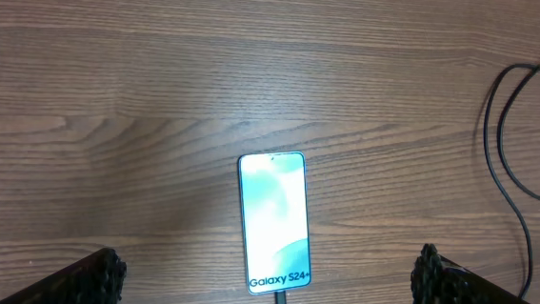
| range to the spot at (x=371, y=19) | 0.379 m. |
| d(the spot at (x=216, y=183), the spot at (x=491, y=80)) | 0.393 m. |
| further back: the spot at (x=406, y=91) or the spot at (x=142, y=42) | The spot at (x=406, y=91). |
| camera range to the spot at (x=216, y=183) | 0.343 m. |
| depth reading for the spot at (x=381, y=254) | 0.388 m. |
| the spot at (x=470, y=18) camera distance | 0.409 m. |
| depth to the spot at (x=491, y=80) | 0.418 m. |
